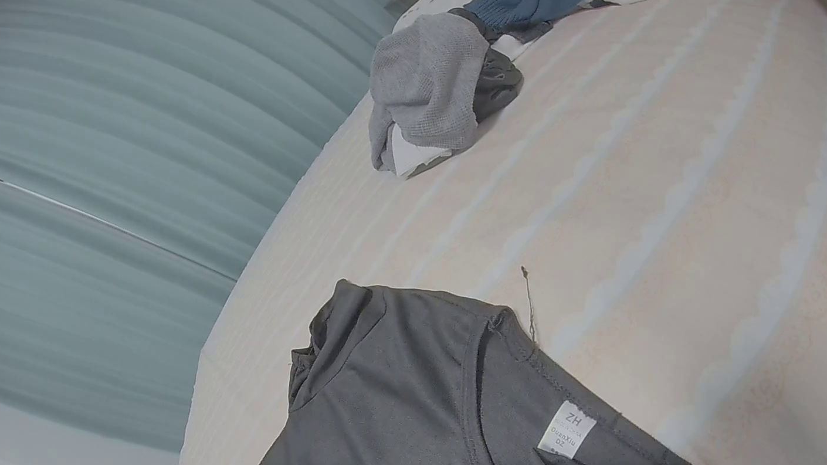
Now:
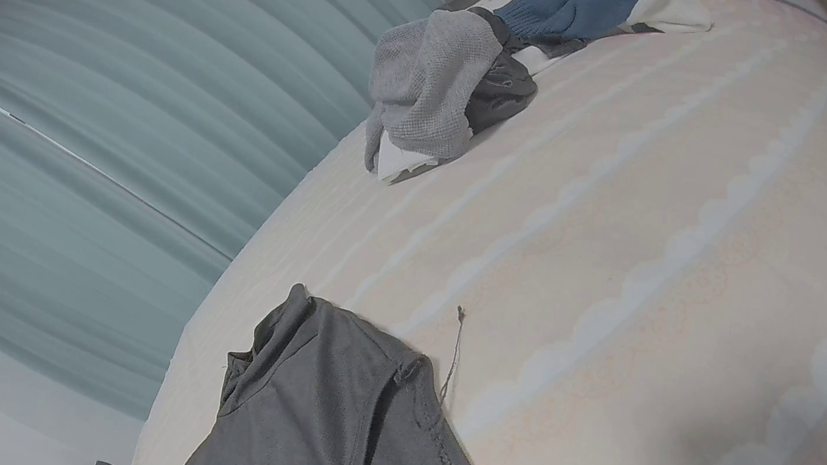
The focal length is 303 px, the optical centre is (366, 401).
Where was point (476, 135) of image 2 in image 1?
[481, 124]
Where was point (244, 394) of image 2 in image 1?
[316, 385]
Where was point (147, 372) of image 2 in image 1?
[167, 404]
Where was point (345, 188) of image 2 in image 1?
[354, 189]
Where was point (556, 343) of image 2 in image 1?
[605, 279]
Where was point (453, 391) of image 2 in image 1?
[537, 328]
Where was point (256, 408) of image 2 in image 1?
[337, 391]
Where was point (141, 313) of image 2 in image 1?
[153, 347]
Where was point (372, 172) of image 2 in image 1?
[382, 169]
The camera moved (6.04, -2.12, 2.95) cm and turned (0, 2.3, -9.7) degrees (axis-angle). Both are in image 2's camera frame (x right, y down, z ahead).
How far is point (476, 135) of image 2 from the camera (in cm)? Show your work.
Same point in image 1: (481, 124)
Lens distortion: too large to triangulate
Depth by eye ~ 23.5 cm
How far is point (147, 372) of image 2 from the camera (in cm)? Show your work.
Same point in image 1: (167, 404)
Lens distortion: too large to triangulate
Depth by eye ~ 188.1 cm
